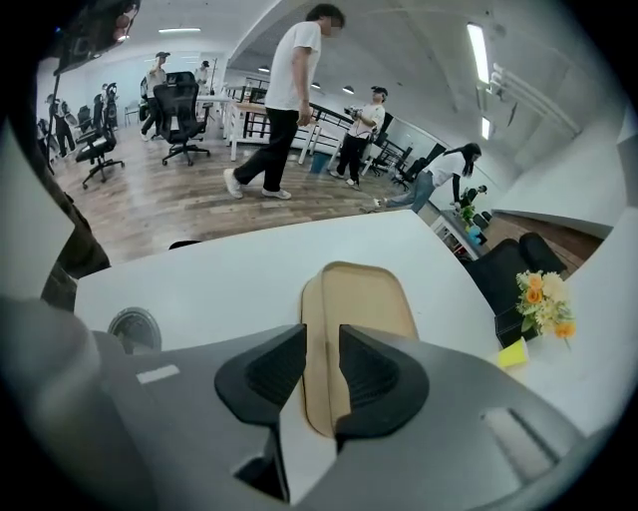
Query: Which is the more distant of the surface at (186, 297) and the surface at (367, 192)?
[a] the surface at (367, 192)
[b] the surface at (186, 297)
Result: [a]
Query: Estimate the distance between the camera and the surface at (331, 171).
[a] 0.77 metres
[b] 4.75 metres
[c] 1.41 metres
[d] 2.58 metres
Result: [d]
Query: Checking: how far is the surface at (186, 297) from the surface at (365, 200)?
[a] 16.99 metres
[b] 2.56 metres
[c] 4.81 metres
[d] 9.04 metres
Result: [b]
